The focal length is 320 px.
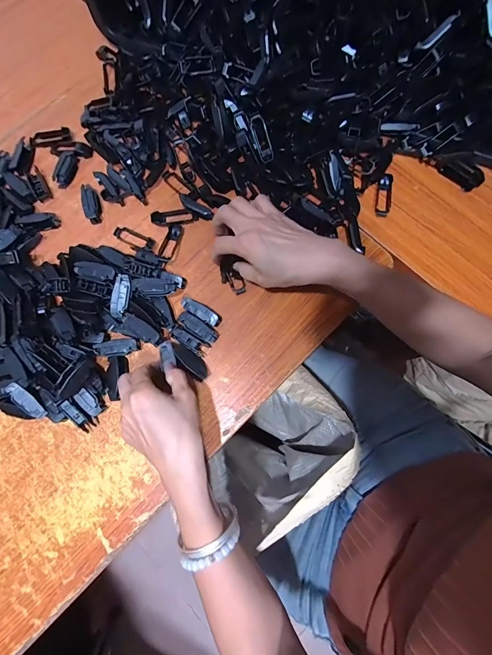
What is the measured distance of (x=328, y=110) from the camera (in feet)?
1.340

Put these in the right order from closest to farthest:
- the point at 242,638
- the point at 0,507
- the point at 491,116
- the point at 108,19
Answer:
the point at 242,638
the point at 0,507
the point at 491,116
the point at 108,19

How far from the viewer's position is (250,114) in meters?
0.384

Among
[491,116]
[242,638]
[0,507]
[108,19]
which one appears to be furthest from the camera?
[108,19]

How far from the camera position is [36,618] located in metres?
0.316

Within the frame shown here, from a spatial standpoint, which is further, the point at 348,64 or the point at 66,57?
the point at 66,57

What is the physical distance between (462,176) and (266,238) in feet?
0.962

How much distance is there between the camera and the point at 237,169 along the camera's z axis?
0.400m

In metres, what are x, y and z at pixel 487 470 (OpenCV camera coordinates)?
(0.264, 0.156, 0.346)

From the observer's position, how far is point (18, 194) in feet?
1.317

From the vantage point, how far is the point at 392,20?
0.377m

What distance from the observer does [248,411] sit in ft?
1.167

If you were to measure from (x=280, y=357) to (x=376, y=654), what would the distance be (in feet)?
0.925

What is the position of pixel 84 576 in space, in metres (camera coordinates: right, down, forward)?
(-0.164, 0.254, 0.323)

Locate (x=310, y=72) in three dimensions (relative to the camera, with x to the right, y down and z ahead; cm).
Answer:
(8.1, -32.0, 39.7)

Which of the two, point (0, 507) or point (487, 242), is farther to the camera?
point (487, 242)

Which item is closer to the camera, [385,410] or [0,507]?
[0,507]

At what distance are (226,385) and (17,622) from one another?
1.022ft

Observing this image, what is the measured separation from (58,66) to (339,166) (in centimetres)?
42.6

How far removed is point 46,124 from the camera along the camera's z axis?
0.432 metres

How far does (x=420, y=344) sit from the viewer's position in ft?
1.072

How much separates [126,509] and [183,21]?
1.931 feet

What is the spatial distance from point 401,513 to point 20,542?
39.6cm
